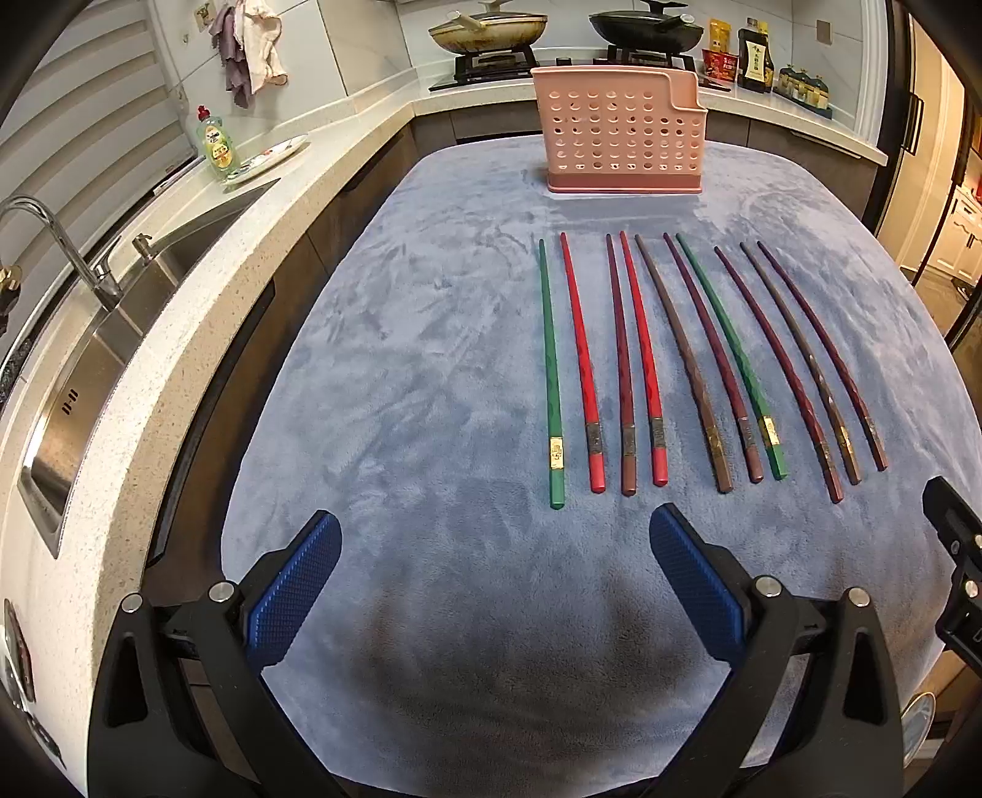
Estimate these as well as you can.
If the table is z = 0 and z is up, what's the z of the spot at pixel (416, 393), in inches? about 0.0 inches
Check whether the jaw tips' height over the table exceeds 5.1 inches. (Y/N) N
